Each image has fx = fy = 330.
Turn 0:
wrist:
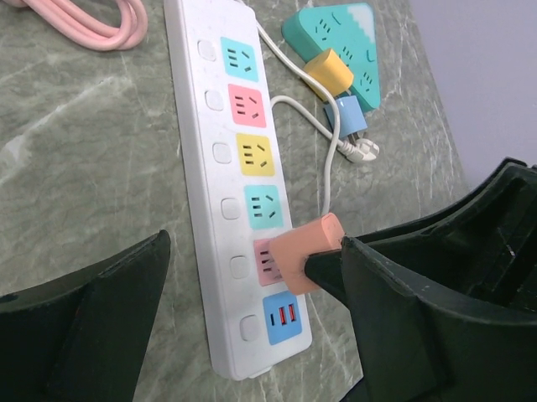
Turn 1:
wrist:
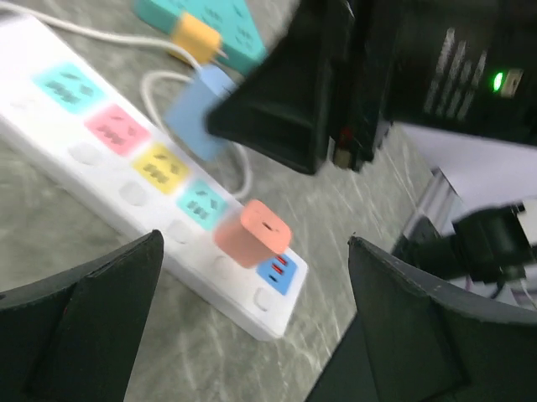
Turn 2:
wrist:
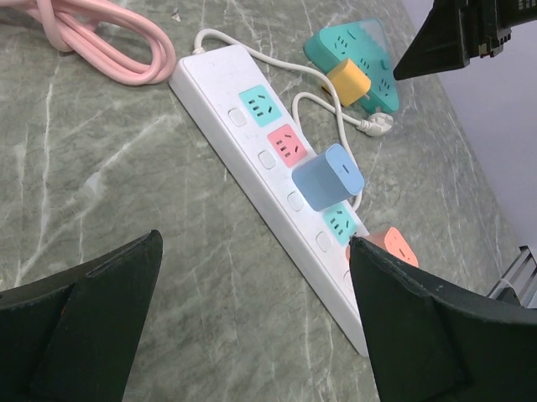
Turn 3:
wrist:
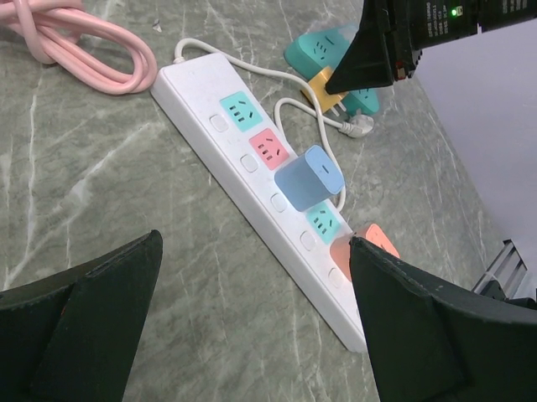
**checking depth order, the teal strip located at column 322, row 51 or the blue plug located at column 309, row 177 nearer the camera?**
the blue plug

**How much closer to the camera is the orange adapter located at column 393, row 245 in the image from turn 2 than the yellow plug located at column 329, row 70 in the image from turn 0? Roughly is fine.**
0.08 meters

